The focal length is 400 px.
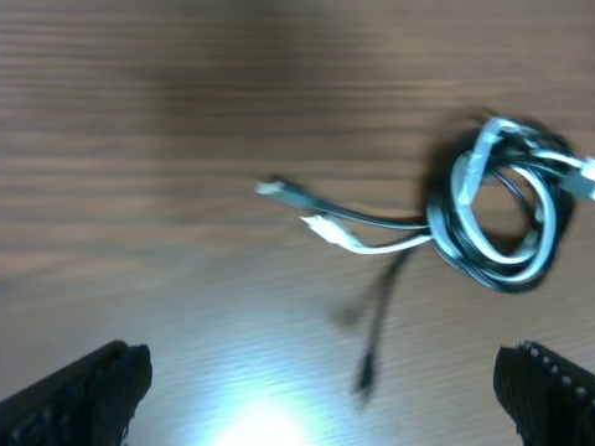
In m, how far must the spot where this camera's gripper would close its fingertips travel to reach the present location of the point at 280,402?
0.148

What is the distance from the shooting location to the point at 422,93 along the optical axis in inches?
9.53

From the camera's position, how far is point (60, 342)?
21.0 cm

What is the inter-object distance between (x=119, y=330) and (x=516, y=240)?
0.790 feet

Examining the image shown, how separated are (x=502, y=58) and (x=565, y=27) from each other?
2.23 inches

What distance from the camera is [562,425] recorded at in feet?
0.255

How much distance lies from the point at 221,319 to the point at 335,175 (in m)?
0.102

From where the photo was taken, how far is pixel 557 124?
0.845 ft

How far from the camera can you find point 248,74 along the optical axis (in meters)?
0.226

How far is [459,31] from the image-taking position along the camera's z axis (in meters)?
0.246

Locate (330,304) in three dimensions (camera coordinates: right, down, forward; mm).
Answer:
(19, 47, 232)

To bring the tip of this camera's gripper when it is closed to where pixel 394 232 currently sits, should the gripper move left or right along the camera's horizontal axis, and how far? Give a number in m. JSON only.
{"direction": "right", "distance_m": 0.052}

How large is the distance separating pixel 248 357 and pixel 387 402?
0.288 ft

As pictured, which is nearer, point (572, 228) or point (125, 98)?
point (125, 98)

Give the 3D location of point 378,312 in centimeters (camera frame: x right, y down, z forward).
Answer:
(4.8, 5.3, 23.6)

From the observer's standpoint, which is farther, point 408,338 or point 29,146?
point 408,338

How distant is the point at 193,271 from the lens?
0.220 metres

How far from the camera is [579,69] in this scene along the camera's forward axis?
10.27 inches

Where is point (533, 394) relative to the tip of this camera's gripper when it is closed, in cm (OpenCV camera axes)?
(4.7, 0.5, -0.9)

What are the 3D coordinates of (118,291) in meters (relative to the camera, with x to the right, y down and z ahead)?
(-0.092, 0.036, 0.214)

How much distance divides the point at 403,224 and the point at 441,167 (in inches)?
1.58

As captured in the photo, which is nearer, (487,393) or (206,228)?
(206,228)

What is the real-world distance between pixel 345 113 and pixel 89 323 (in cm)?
17.8

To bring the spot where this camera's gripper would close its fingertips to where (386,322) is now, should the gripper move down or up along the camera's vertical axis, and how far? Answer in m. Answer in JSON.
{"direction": "down", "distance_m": 0.026}

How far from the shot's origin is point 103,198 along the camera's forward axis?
0.214 m
